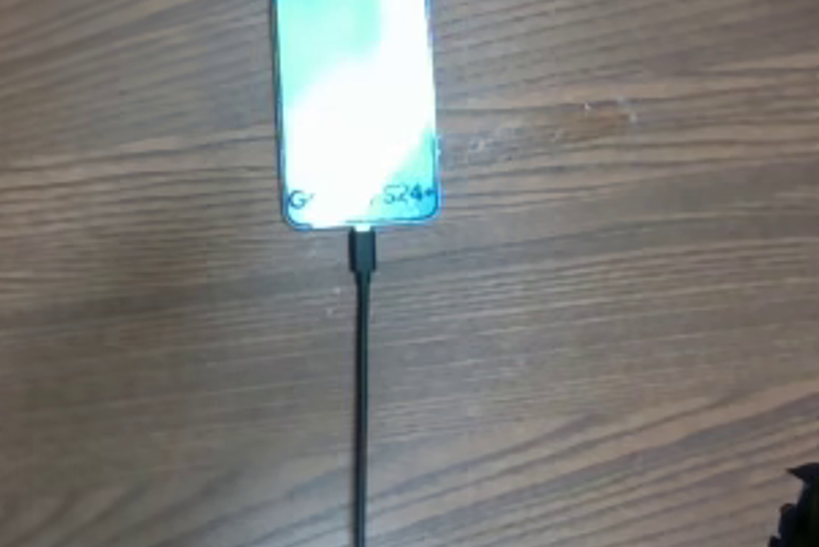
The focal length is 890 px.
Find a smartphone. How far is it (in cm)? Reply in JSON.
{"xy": [352, 31], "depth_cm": 42.5}
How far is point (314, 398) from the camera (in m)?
0.43
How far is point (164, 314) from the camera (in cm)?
43.2
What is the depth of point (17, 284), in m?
0.43
